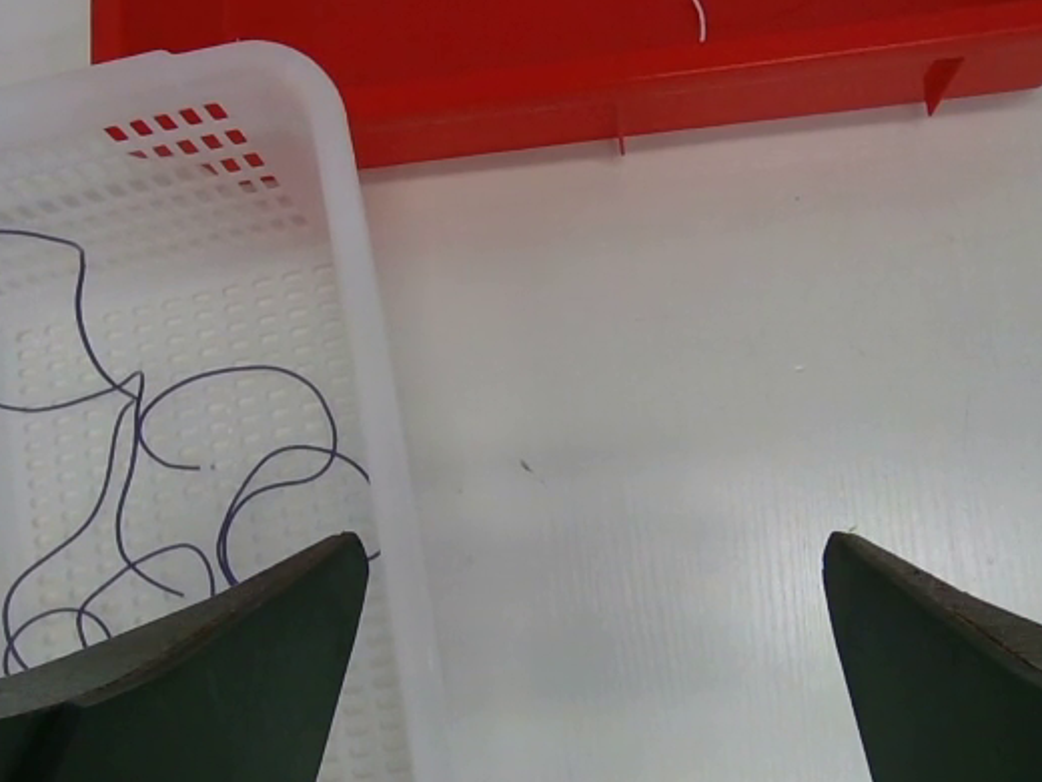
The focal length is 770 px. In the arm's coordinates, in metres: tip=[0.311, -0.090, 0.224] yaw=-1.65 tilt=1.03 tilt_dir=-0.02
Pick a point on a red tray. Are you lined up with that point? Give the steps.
Red tray: at (570, 77)
Going straight down, the gripper lands at: (619, 575)
Gap right in the picture ≈ -0.012 m
Gap up in the picture ≈ 0.194 m
Picture right, in the arm's axes = (cos(yaw), sin(yaw)) = (cos(-1.65), sin(-1.65)) = (-0.079, -0.997)
Picture up, in the arm's axes = (-sin(yaw), cos(yaw)) = (0.997, -0.079)
Move = gap right × picture right + gap up × picture up = -0.012 × (-0.079, -0.997) + 0.194 × (0.997, -0.079) = (0.194, -0.003) m
Goal = tip + move = (0.311, -0.090) + (0.194, -0.003) = (0.505, -0.093) m
Distance to move = √(0.194² + (-0.003)²) = 0.194 m
Lined up (within 0.02 m)? 0.194 ≥ 0.02, so no
